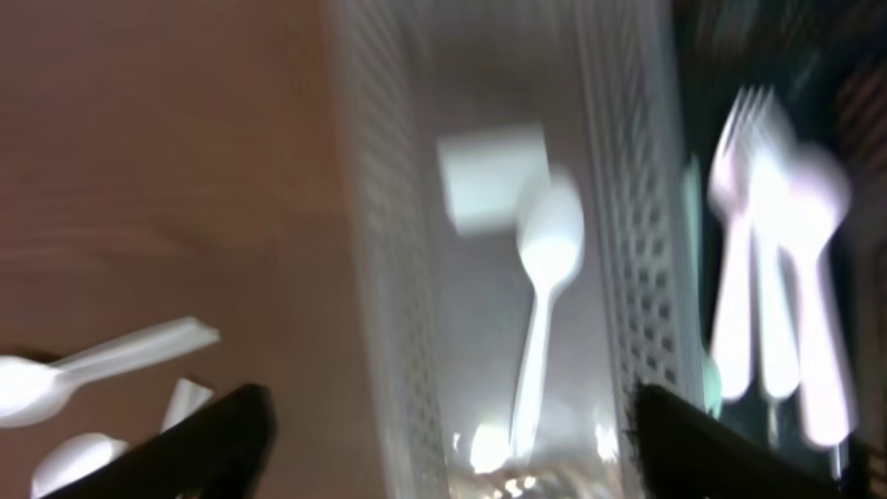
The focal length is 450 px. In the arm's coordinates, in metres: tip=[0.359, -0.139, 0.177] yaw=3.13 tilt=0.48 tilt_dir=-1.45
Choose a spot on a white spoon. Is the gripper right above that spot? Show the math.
White spoon: at (811, 214)
Going straight down, the gripper lands at: (466, 309)
Gap right in the picture ≈ 0.191 m
Gap up in the picture ≈ 0.057 m
Picture right, in the arm's axes = (cos(yaw), sin(yaw)) = (cos(3.13), sin(3.13)) = (-1.000, 0.012)
Picture up, in the arm's axes = (-sin(yaw), cos(yaw)) = (-0.012, -1.000)
Move = gap right * picture right + gap up * picture up = 0.191 * (-1.000, 0.012) + 0.057 * (-0.012, -1.000) = (-0.192, -0.055) m
New position = tip + move = (0.359, -0.139) + (-0.192, -0.055) = (0.167, -0.194) m
Distance to move = sqrt((-0.192)^2 + (-0.055)^2) = 0.200 m
Lined up (within 0.02 m)? 0.200 >= 0.02, so no
